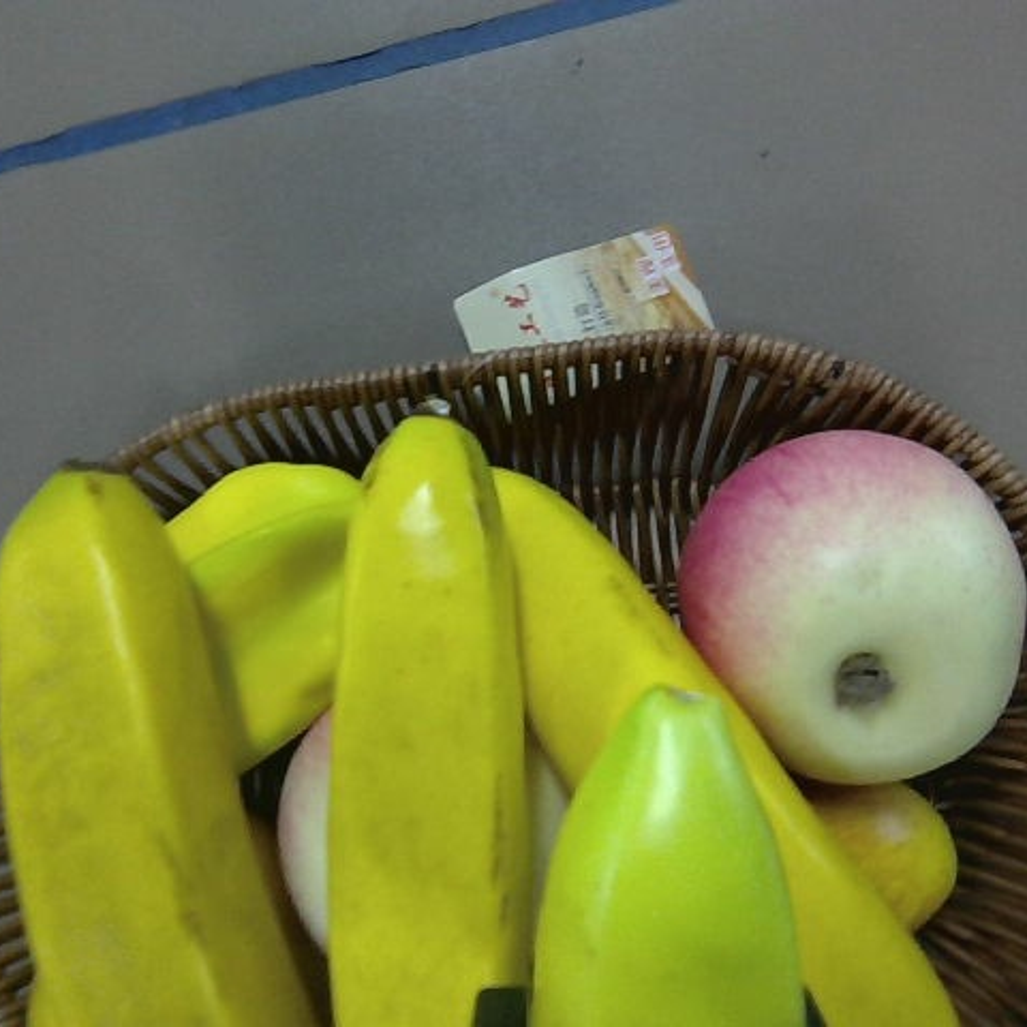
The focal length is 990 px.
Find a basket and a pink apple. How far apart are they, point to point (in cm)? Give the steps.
Basket: pixel (632, 422), depth ≈ 27.7 cm
Pink apple: pixel (852, 578), depth ≈ 20.9 cm
Difference across the image ≈ 5.7 cm
Depth difference = 27.7 − 20.9 = 6.8 cm
Total distance = √(difference across the image² + depth difference²) = √(5.7² + 6.8²) = 8.9 cm
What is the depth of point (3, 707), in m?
0.199
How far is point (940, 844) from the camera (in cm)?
24.1
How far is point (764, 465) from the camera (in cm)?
23.4
